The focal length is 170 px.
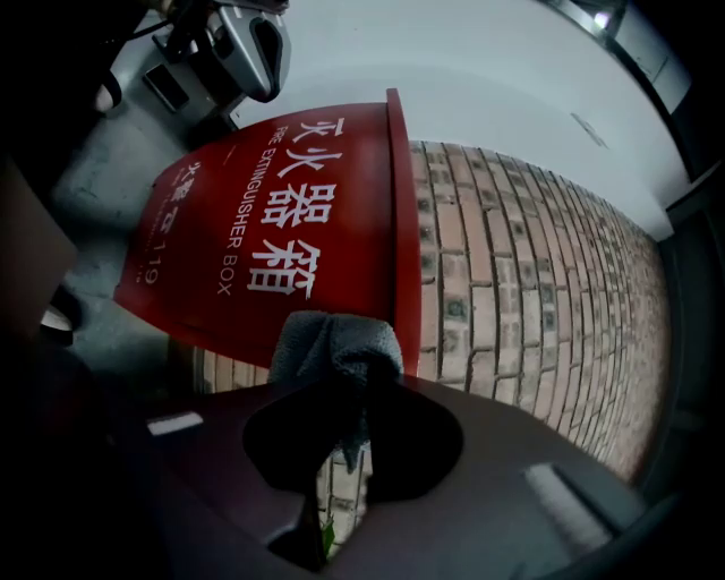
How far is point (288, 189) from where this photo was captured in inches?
5.59

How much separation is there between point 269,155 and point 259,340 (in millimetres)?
202

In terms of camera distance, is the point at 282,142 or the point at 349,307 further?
the point at 282,142

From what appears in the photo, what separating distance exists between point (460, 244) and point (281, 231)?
325mm

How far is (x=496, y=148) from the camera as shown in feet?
1.159

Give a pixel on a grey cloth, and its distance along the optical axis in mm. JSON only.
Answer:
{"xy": [334, 346], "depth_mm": 106}

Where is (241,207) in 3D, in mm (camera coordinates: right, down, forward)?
(-120, -78, 146)

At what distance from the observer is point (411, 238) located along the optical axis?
0.355 feet

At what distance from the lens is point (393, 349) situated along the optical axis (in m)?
0.100

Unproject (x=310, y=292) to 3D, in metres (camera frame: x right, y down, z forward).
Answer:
(-0.035, 0.006, 0.118)

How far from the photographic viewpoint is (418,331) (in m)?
0.096

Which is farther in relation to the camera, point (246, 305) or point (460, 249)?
point (460, 249)

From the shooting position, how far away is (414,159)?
376 millimetres

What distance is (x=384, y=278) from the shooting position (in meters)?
0.114

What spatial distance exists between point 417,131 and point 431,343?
1.758 ft

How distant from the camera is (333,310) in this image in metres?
0.114

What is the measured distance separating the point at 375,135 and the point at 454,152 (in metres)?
0.391

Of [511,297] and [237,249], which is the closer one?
[237,249]

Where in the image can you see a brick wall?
(532, 293)
